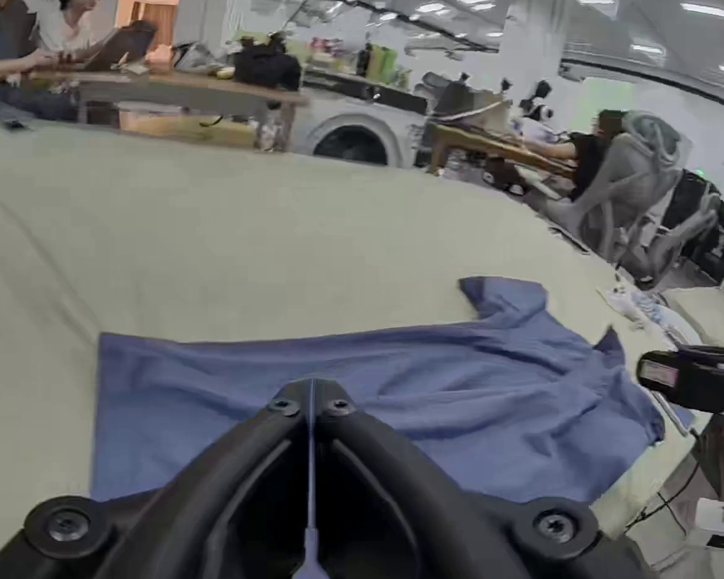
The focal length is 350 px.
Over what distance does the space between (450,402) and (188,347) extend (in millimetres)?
260

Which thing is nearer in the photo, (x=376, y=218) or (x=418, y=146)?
(x=376, y=218)

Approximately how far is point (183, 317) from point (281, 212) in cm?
33.8

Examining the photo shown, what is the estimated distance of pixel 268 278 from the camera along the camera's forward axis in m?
0.442

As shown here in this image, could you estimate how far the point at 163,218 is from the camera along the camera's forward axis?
475 mm

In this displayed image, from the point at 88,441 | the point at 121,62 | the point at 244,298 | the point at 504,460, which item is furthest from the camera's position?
the point at 121,62

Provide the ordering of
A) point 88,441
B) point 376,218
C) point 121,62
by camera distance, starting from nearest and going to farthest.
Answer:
1. point 88,441
2. point 376,218
3. point 121,62

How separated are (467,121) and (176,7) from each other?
18.121ft

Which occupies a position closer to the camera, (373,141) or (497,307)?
(497,307)

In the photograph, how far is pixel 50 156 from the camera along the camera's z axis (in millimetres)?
513

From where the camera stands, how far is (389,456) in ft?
0.260

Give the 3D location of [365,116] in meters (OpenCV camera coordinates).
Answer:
(0.031, -0.710, 1.327)

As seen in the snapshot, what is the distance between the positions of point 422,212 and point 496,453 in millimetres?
644

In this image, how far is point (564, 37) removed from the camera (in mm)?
5024

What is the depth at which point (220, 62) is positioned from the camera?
3.575ft

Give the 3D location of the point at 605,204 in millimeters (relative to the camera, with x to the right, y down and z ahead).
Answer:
(1132, -327, 1348)

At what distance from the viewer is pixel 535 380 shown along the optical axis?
1.369 ft

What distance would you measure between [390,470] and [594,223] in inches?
67.88

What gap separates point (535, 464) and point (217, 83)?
4.110 feet

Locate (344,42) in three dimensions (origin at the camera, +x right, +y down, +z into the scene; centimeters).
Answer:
(-5.0, -118.8, 140.8)

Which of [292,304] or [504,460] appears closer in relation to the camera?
[504,460]

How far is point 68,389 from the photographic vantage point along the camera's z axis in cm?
21.5

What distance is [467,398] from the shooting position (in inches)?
13.91
